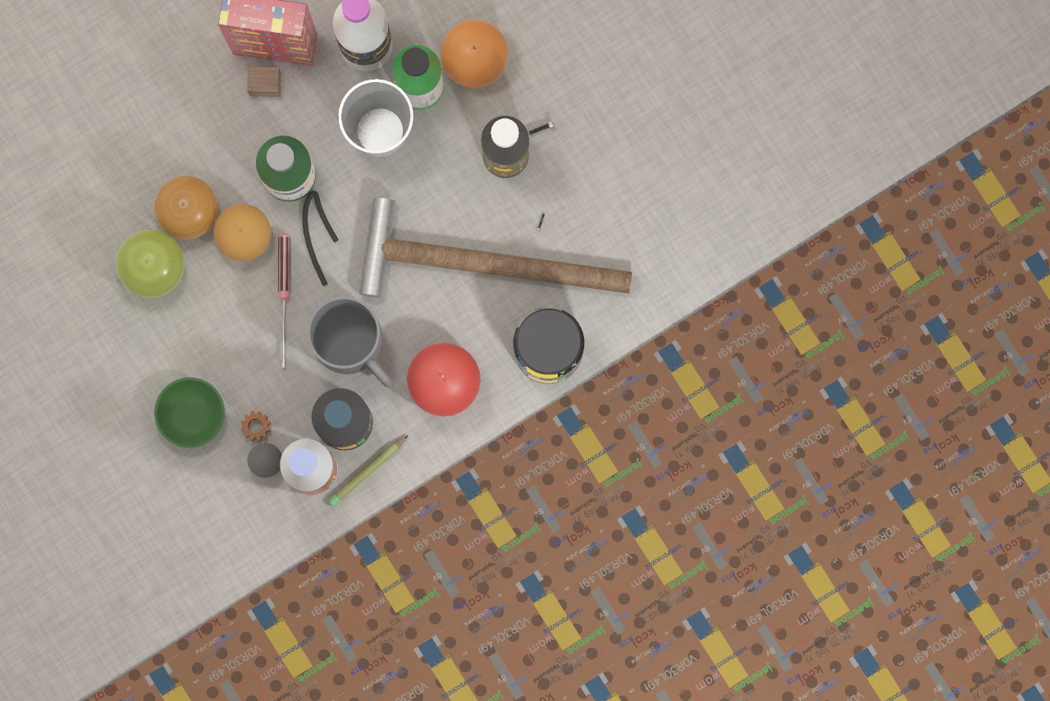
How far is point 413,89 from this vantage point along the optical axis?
11.756 ft

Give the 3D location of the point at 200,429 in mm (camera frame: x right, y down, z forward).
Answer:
(-366, 89, 3668)

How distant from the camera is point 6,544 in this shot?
366.1cm

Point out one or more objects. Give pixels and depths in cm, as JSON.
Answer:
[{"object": "block", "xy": [264, 81], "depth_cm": 367.2}]

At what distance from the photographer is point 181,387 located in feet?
12.027

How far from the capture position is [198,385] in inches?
144.23

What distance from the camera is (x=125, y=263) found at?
3625mm

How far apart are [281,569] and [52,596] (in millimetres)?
260

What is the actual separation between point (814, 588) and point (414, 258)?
890 millimetres

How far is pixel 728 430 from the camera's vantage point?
4.288 meters

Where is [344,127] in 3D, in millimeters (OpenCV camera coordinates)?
(-200, -247, 3608)

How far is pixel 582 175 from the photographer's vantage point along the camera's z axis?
3698 millimetres

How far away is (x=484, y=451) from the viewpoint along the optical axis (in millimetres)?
4286

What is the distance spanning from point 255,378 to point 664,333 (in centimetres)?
79.3

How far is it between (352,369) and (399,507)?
678 mm
